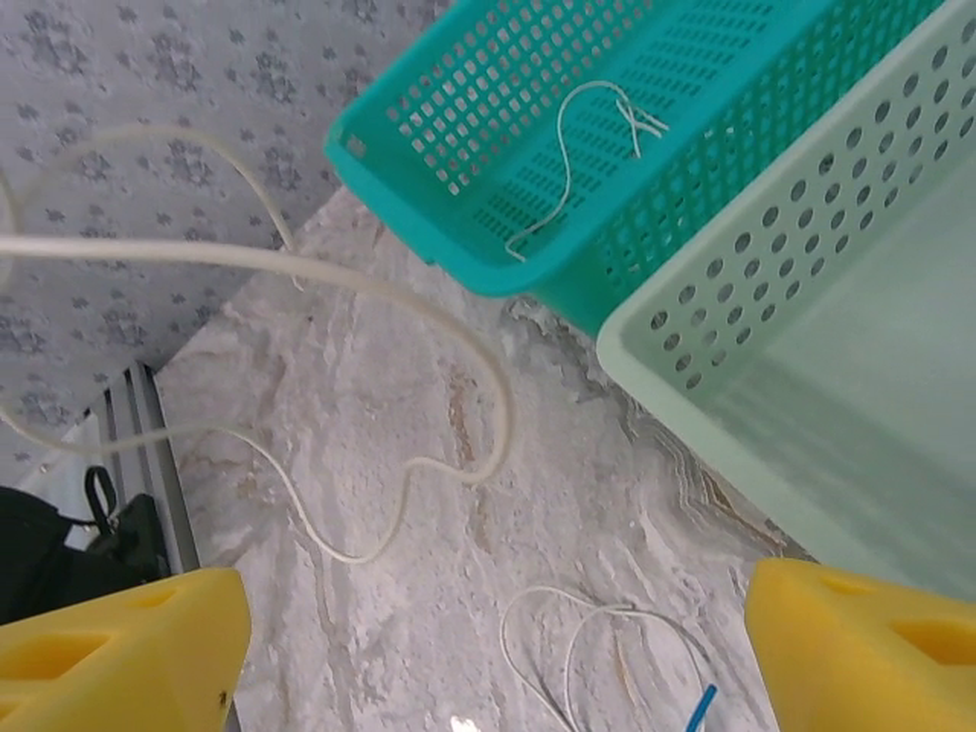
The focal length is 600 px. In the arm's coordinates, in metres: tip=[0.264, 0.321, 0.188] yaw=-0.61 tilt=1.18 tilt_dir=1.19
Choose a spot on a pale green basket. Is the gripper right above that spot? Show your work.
Pale green basket: at (801, 343)
Spot straight below the gripper: (729, 726)
Gap right in the image ≈ 0.070 m
Gap up in the image ≈ 0.141 m
Image right, in the arm's axes = (cos(yaw), sin(yaw)) = (cos(-0.61), sin(-0.61)) = (0.820, -0.573)
Image up, in the arm's axes = (-sin(yaw), cos(yaw)) = (0.573, 0.820)
Move = gap right · image right + gap up · image up = 0.070 · (0.820, -0.573) + 0.141 · (0.573, 0.820) = (0.138, 0.076) m
New position = tip + move = (0.264, 0.321) + (0.138, 0.076) = (0.402, 0.397) m
Distance to move = √(0.138² + 0.076²) = 0.158 m
Lined up (within 0.02 m)? 0.158 ≥ 0.02, so no
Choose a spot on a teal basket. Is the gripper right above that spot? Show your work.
Teal basket: at (446, 145)
Spot straight below the gripper: (729, 726)
Gap right in the image ≈ -0.095 m
Gap up in the image ≈ 0.365 m
Image right, in the arm's axes = (cos(yaw), sin(yaw)) = (cos(-0.61), sin(-0.61)) = (0.820, -0.573)
Image up, in the arm's axes = (-sin(yaw), cos(yaw)) = (0.573, 0.820)
Move = gap right · image right + gap up · image up = -0.095 · (0.820, -0.573) + 0.365 · (0.573, 0.820) = (0.131, 0.354) m
New position = tip + move = (0.264, 0.321) + (0.131, 0.354) = (0.395, 0.675) m
Distance to move = √(0.131² + 0.354²) = 0.377 m
Lined up (within 0.02 m)? 0.377 ≥ 0.02, so no
